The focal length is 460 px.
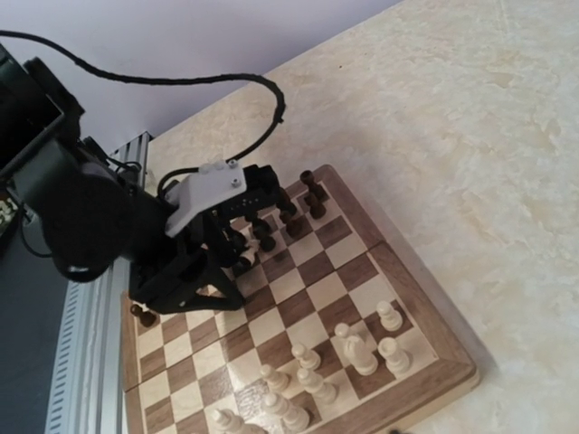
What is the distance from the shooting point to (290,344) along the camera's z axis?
37.4 cm

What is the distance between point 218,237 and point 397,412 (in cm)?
22.7

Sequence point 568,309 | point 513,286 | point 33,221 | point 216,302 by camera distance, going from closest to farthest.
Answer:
point 568,309 < point 513,286 < point 216,302 < point 33,221

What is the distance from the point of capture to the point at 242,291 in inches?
17.23

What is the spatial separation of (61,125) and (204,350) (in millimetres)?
231

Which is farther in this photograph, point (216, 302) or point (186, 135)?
point (186, 135)

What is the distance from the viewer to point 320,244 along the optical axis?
0.431 meters

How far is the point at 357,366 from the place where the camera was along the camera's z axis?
31.8 cm

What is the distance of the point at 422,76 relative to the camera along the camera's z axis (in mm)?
578

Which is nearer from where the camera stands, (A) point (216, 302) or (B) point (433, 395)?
(B) point (433, 395)

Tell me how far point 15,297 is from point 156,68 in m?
0.465

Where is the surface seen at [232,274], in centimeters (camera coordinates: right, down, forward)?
(-5.3, 5.7, 46.0)

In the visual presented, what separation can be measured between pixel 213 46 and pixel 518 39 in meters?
0.498

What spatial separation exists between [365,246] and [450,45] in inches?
14.28

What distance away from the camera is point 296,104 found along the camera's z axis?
67.5 cm

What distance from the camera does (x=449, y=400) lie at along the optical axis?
0.301 meters

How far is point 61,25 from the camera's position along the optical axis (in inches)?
27.98

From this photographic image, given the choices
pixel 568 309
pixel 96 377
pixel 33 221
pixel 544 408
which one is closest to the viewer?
pixel 544 408

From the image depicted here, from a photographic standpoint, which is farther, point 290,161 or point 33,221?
point 33,221

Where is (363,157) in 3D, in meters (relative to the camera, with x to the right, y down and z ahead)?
(0.090, -0.069, 0.525)

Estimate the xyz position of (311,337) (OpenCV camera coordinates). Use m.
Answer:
(0.021, 0.098, 0.368)

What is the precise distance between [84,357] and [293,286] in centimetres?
28.9

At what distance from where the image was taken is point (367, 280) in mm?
379
